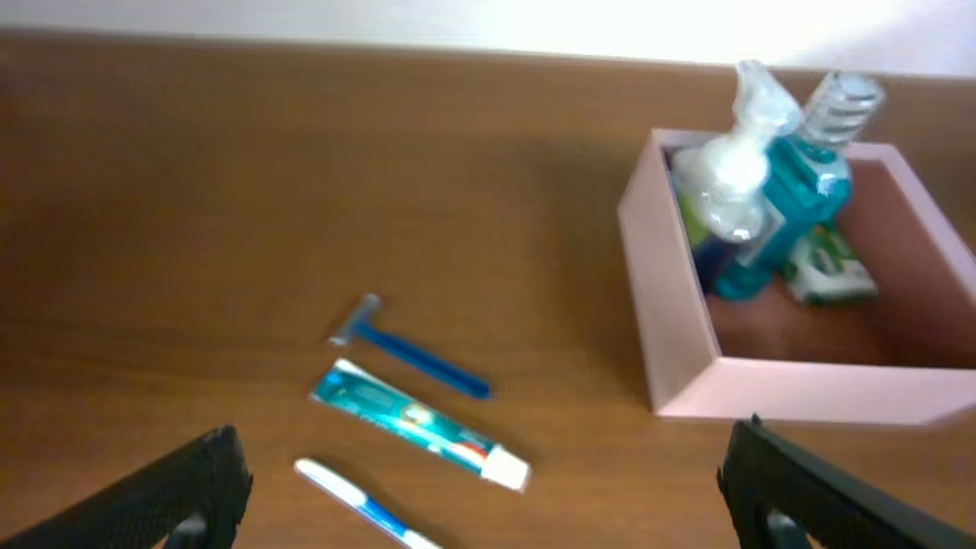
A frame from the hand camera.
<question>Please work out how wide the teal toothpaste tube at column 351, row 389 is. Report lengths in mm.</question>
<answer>Probably around 23 mm.</answer>
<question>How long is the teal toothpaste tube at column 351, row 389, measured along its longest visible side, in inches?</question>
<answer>5.8 in, roughly.</answer>
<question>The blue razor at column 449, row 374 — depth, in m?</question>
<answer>0.344 m, roughly.</answer>
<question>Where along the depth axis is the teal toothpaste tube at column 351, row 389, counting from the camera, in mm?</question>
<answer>That's 328 mm.</answer>
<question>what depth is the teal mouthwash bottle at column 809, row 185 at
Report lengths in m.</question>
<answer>0.300 m or so.</answer>
